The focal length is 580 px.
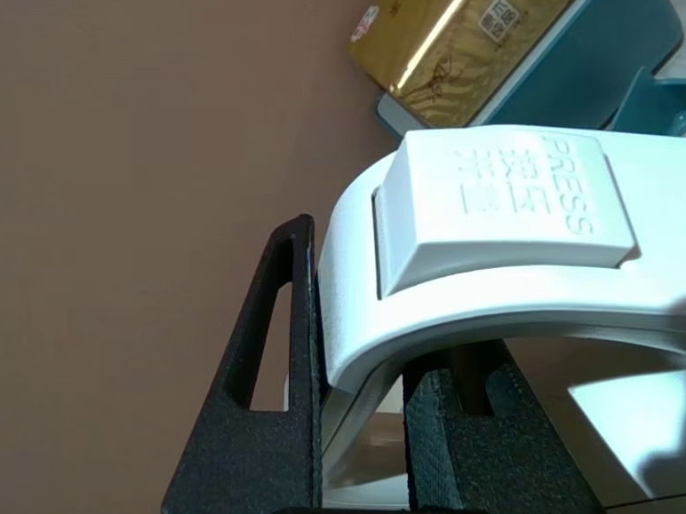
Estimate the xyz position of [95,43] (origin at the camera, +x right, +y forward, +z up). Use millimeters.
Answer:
(-144, 322, 125)

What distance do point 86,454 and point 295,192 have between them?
246 millimetres

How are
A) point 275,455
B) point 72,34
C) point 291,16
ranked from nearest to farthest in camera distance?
point 275,455 < point 72,34 < point 291,16

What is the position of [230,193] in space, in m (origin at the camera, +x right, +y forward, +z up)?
(-0.079, 0.399, 0.045)

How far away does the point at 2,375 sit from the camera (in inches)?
13.88

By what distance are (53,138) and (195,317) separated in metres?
0.158

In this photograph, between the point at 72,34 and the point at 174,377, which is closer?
the point at 72,34

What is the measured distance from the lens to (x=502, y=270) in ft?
0.273

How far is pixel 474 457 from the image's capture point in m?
0.081

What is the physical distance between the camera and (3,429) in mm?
364

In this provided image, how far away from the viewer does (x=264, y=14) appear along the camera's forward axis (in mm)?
371

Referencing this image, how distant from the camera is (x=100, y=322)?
1.238ft

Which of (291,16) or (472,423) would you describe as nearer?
(472,423)

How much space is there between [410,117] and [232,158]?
130mm

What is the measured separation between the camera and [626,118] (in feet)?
1.123

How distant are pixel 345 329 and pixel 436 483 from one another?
1.05 inches

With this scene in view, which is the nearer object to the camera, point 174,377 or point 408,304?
point 408,304

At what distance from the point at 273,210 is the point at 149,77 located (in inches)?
5.03

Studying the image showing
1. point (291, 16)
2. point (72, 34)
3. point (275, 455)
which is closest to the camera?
point (275, 455)

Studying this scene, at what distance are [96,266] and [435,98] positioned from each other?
24.0 cm

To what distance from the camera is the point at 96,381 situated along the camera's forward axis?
38.9 centimetres

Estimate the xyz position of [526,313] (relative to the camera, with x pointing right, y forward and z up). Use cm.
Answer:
(2.5, 8.1, -0.8)

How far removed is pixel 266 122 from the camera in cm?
39.6
